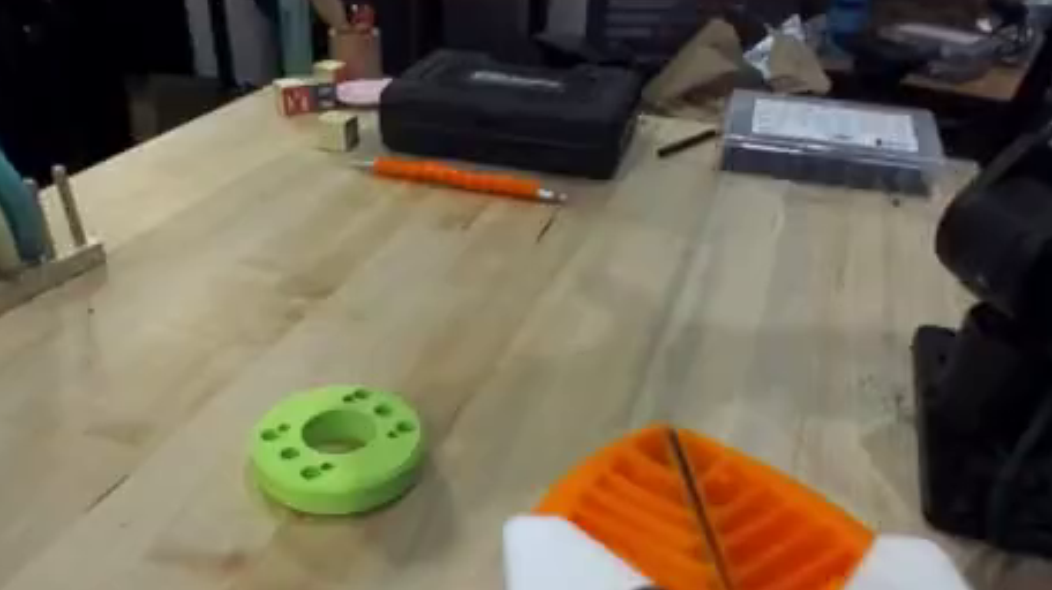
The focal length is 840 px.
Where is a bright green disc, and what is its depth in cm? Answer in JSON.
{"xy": [340, 436], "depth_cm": 45.1}
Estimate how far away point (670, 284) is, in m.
0.617
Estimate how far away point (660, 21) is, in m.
1.487
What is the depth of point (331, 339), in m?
0.544
